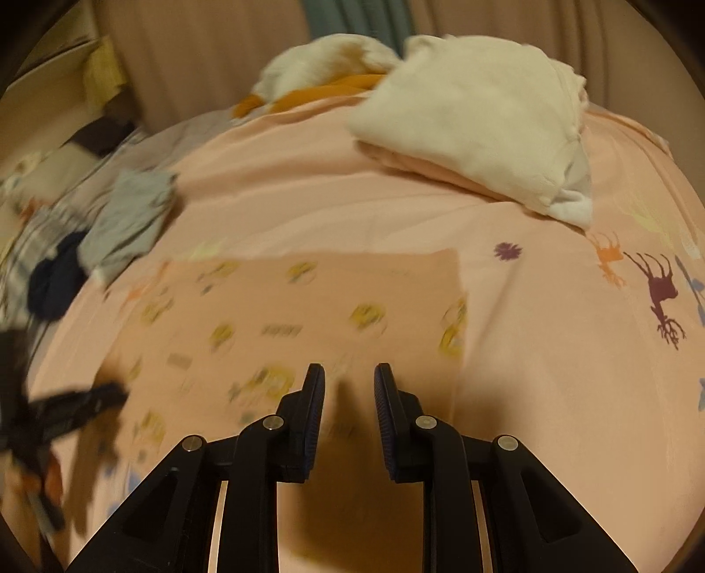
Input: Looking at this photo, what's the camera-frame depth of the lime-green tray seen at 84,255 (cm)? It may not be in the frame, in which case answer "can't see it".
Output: can't see it
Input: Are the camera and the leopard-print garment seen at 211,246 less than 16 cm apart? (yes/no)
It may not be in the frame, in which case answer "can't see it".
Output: can't see it
